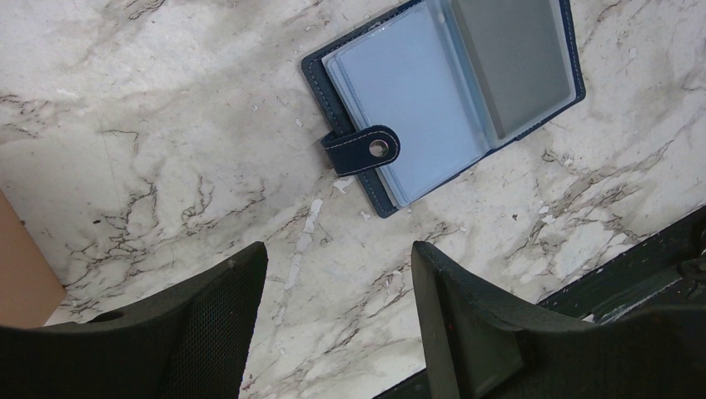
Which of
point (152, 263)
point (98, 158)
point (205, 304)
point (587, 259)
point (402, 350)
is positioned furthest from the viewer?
point (587, 259)

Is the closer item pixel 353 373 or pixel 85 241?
pixel 85 241

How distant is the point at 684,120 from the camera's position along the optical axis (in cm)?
27.2

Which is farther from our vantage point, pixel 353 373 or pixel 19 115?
pixel 353 373

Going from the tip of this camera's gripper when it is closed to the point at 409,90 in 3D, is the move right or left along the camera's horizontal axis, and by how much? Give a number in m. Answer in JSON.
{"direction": "right", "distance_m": 0.036}

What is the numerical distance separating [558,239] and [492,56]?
0.159m

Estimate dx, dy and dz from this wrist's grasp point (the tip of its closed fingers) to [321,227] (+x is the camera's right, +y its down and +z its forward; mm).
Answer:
(-14, -4, 72)

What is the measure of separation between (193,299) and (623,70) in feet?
0.956

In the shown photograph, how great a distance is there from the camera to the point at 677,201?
30.3 centimetres

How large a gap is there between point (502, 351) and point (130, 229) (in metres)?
0.195

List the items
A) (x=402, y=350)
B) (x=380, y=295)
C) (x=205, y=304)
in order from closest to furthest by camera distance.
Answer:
(x=205, y=304), (x=380, y=295), (x=402, y=350)

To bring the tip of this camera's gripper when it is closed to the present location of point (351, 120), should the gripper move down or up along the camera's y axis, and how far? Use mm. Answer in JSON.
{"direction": "up", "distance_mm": 63}

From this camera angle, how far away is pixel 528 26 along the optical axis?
199 millimetres

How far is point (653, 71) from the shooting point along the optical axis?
0.248 m

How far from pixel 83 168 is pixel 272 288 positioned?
119mm

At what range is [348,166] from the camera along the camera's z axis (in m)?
0.190

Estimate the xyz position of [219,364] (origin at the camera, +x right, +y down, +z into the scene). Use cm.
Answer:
(-3.6, 4.3, 9.5)

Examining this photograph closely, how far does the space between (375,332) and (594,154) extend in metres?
0.205

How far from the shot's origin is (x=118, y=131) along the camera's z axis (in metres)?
0.173

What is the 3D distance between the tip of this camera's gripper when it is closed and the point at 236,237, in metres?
0.086

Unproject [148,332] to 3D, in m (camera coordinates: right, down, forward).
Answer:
(-0.037, 0.023, 0.063)

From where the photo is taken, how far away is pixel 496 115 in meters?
0.213

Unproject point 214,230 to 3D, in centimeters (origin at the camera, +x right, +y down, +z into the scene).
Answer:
(-8.0, 1.5, 20.3)

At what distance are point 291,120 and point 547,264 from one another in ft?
0.752

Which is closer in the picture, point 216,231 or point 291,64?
point 291,64

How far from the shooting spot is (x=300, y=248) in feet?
0.728

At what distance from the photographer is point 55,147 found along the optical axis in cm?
16.8
